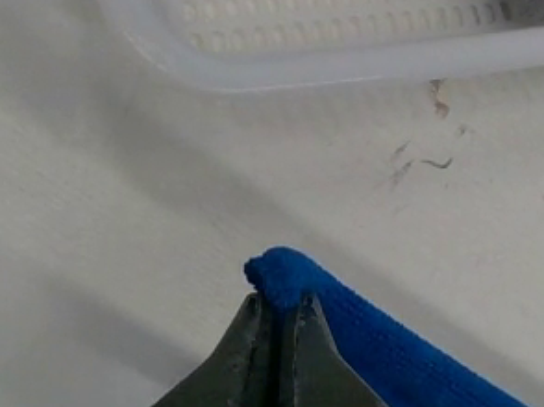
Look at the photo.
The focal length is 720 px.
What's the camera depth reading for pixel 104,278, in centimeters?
Approximately 29.2 centimetres
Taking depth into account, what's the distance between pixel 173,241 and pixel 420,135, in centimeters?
Approximately 12.8 centimetres
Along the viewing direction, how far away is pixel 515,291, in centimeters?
Approximately 34.0 centimetres
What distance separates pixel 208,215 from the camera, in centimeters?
Approximately 30.8 centimetres
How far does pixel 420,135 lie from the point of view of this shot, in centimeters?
Approximately 34.1 centimetres
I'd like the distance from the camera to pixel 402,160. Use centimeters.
Approximately 33.6 centimetres
